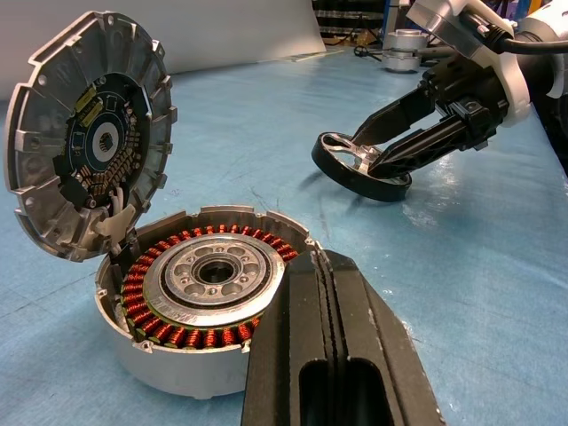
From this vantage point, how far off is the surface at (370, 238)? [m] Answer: 0.223 m.
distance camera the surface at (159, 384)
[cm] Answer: 11.8 cm.
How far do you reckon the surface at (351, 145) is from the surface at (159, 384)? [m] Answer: 0.228 m.
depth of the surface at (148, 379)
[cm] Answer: 11.9 cm.
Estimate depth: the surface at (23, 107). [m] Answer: 0.090 m.
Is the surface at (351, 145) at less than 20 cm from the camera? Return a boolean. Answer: False
